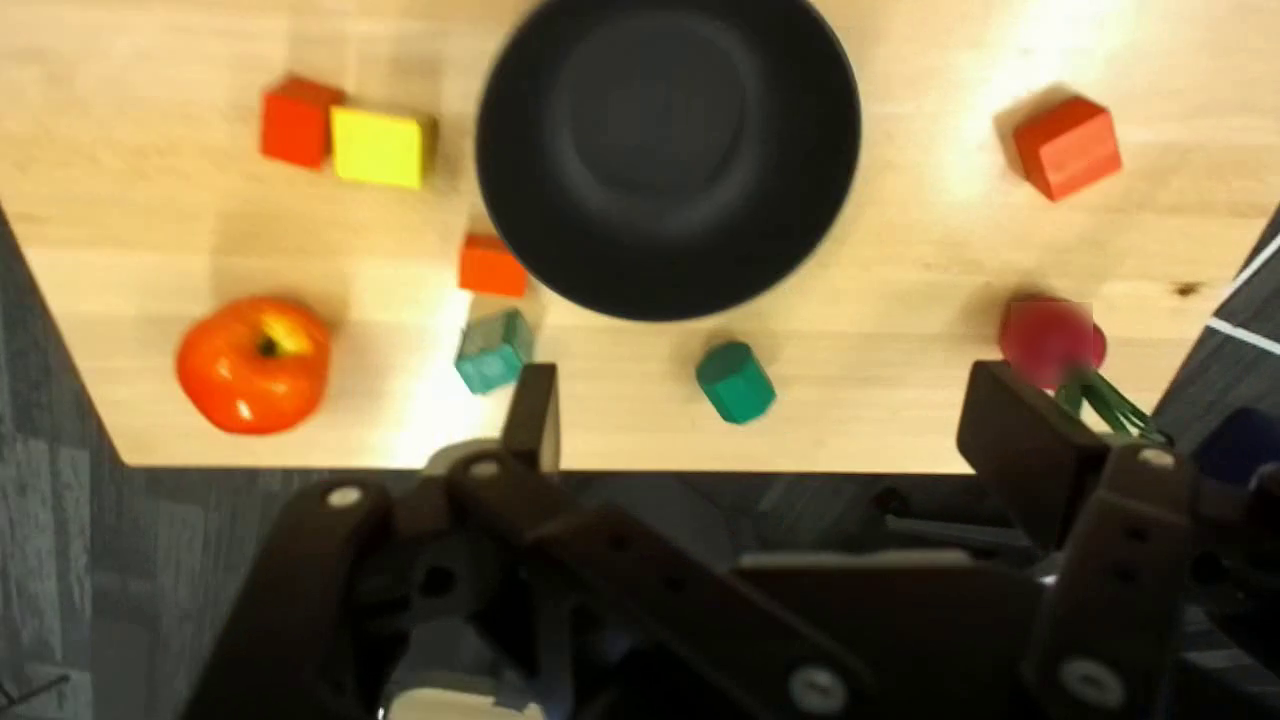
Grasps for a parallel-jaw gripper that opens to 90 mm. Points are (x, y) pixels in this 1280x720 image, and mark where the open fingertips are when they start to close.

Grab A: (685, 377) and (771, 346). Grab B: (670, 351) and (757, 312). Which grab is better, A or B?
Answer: A

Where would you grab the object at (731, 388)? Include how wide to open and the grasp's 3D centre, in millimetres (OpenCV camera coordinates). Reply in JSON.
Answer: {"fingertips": [[693, 391], [775, 350]], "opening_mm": 58, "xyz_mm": [58, 5, 464]}

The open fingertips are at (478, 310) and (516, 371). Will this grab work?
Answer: Yes

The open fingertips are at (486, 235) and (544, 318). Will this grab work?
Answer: No

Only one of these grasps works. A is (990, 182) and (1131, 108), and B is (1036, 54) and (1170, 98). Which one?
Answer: A

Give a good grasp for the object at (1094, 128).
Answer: [[1003, 172], [1115, 114]]

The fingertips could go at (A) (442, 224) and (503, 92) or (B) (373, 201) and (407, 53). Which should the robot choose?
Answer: B

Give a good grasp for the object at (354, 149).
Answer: [[355, 192], [357, 52]]

